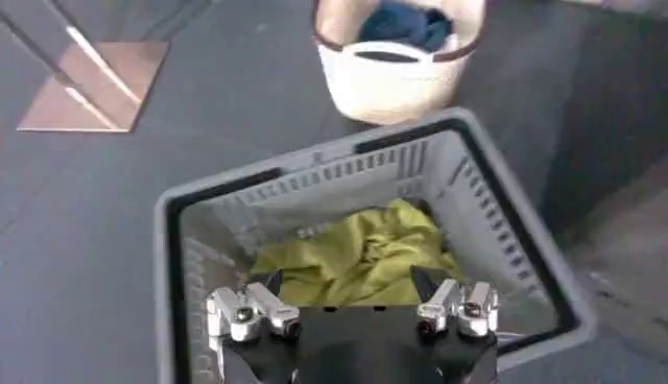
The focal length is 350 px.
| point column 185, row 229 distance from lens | 18 inches. |
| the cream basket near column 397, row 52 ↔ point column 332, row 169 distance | 10 inches. |
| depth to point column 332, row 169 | 20 inches. |
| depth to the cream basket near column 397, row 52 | 23 inches. |
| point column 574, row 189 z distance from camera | 24 inches. |
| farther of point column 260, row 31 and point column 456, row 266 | Point column 260, row 31. |
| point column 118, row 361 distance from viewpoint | 22 inches. |
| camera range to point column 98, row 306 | 24 inches. |
